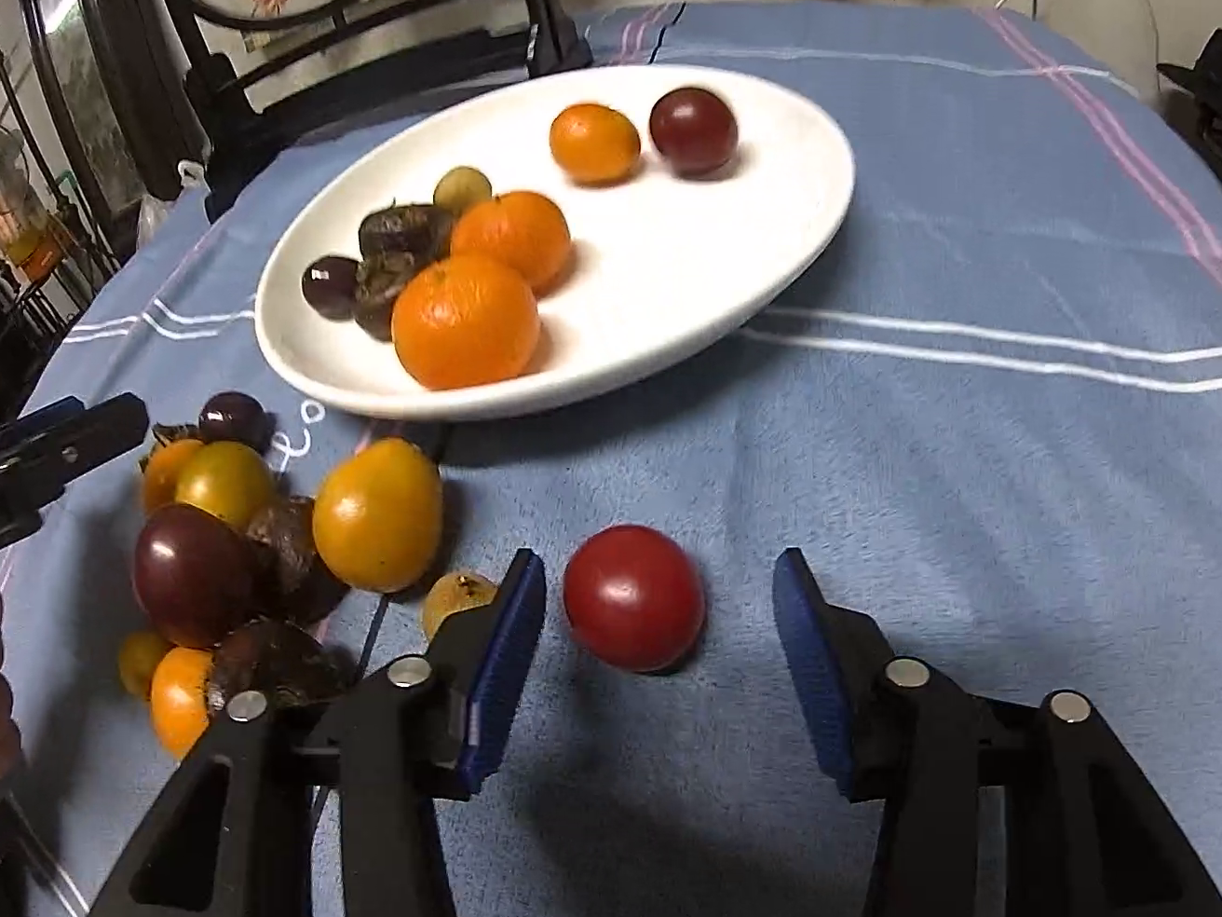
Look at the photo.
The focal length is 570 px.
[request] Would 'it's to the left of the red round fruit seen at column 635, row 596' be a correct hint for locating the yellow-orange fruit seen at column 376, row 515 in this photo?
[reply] yes
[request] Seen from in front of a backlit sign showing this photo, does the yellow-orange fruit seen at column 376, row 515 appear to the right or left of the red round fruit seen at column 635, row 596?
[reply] left
